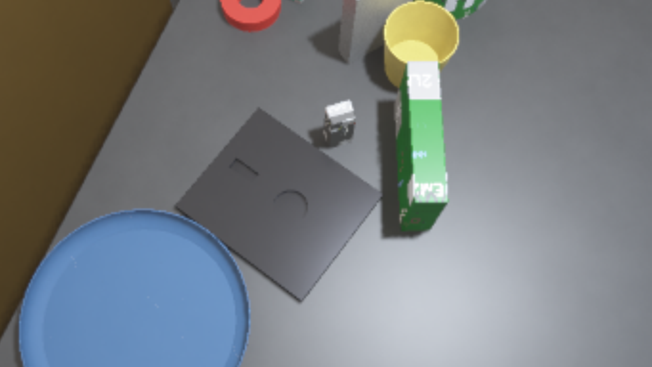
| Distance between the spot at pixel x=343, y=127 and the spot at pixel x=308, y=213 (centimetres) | 9.9 cm |
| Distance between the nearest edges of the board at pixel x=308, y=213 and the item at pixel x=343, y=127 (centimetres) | 1.0 cm |
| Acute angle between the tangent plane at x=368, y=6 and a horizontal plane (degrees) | 89° |
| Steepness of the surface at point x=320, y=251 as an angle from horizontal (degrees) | 0° |
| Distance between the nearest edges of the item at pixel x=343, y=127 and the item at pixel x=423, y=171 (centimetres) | 5.0 cm |
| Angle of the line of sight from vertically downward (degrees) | 20° |
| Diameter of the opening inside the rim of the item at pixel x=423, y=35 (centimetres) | 7.6 cm |
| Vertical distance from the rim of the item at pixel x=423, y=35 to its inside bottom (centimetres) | 6.5 cm |
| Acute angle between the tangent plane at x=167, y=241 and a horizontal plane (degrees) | 2° |
